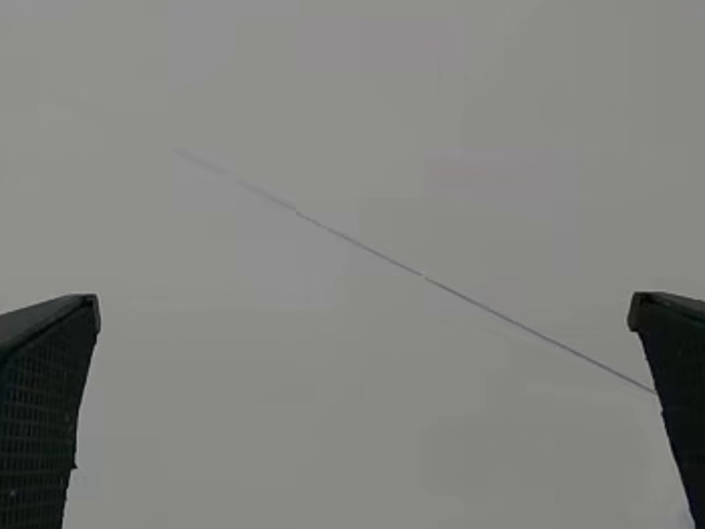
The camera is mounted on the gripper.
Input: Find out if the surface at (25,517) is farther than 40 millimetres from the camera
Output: yes
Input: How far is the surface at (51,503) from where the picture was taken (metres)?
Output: approx. 0.082 metres
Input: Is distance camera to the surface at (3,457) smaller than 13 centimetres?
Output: yes
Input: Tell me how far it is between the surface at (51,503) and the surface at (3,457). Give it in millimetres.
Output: approx. 15 millimetres
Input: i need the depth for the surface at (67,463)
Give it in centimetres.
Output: approx. 8.8 centimetres
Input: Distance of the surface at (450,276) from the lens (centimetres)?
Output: approx. 33.0 centimetres
